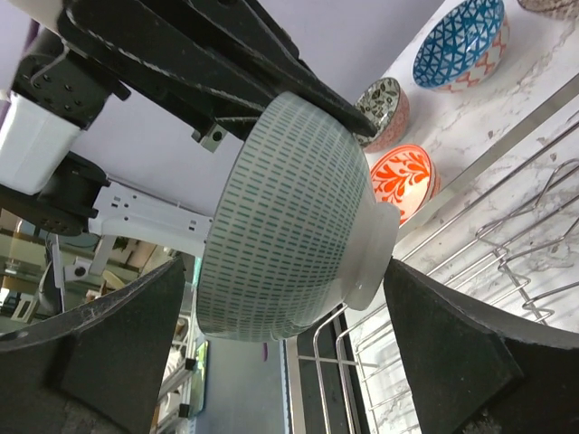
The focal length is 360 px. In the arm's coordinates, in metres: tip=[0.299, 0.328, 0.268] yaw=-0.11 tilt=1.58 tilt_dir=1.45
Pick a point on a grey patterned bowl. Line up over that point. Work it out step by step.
Grey patterned bowl: pixel (302, 239)
Where the gripper would land: (559, 375)
Offset right in the image ≈ 0.033 m, ignoring height (the point only appears left of the landing spot because of the viewpoint)
Offset up in the image ≈ -0.013 m, ignoring height (the point only appears above the landing spot because of the viewpoint)
Image right, in the arm's axes = (cos(yaw), sin(yaw)) = (cos(-0.11), sin(-0.11)) = (0.994, -0.110)
Image up, in the arm's axes = (-sin(yaw), cos(yaw)) = (0.110, 0.994)
Move = offset right · image right + offset up · image up = 0.033 · (0.994, -0.110) + (-0.013) · (0.110, 0.994) = (0.031, -0.017) m
New position = tip + move = (0.299, 0.328) + (0.031, -0.017) = (0.330, 0.311) m
Distance to move = √(0.031² + (-0.017)²) = 0.035 m
Lined up before moving (within 0.02 m)? 0.035 ≥ 0.02, so no
